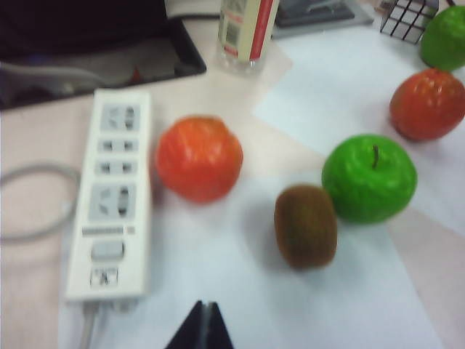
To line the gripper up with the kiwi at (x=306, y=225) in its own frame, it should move 2.4 inches to the right and 3.2 inches down.
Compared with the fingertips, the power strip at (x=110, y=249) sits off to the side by 3.4 inches to the left.
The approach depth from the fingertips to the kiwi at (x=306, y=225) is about 5.6 inches.
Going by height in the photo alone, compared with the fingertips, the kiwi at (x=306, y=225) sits higher.
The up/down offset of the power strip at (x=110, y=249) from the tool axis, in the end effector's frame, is 3.4 inches down.
